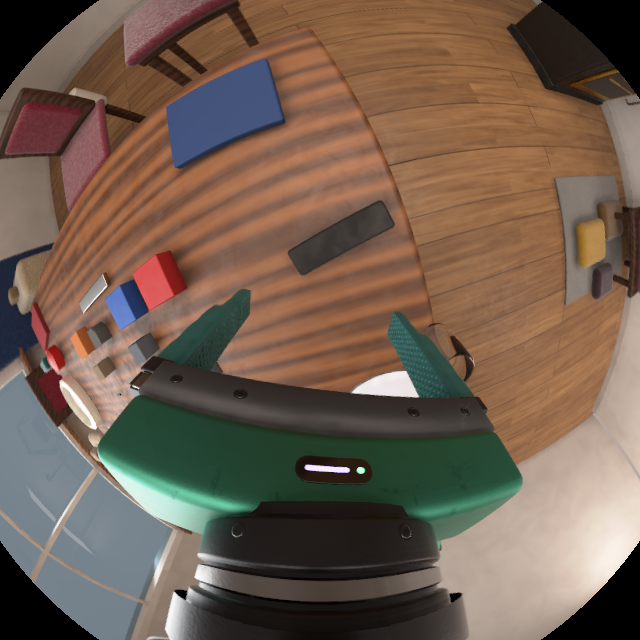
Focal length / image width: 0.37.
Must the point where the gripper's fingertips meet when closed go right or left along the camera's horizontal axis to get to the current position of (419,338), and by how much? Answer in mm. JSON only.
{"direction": "right", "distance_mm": 70}

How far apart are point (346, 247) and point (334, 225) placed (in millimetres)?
40

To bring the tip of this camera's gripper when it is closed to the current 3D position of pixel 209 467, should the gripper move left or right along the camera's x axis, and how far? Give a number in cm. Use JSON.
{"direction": "left", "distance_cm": 2.7}

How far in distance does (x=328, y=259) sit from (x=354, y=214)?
0.278 ft

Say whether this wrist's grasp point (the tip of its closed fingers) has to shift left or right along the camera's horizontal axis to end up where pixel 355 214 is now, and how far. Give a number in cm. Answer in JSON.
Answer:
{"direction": "right", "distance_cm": 5.4}

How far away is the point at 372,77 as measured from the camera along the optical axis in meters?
0.698

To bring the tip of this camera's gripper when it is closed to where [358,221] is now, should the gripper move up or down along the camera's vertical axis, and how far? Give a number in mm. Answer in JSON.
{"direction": "up", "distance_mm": 148}

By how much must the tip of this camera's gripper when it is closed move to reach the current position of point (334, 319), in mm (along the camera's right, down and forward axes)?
(25, 6, 221)

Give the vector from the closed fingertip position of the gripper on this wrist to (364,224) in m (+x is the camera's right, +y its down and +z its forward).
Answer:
(0.069, -0.144, 0.136)

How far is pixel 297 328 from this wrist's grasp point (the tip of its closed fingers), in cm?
23.9

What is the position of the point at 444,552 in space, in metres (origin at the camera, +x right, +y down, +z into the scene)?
(1.358, 2.536, 1.374)

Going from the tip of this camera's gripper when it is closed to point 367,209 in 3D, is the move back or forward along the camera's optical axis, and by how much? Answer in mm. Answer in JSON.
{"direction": "forward", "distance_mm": 126}

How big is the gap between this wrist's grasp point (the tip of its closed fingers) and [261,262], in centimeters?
23.5

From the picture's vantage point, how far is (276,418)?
0.207ft

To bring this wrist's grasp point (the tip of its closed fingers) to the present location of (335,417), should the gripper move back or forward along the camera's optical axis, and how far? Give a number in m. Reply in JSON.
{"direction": "back", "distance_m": 0.141}

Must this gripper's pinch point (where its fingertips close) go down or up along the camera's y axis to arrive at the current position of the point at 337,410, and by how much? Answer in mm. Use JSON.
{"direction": "down", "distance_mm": 35}

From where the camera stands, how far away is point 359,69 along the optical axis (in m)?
0.682

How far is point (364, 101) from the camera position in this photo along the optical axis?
77.1cm

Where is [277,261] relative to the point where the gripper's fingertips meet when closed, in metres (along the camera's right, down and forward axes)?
(-0.075, -0.095, 0.186)

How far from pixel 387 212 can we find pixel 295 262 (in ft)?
0.561
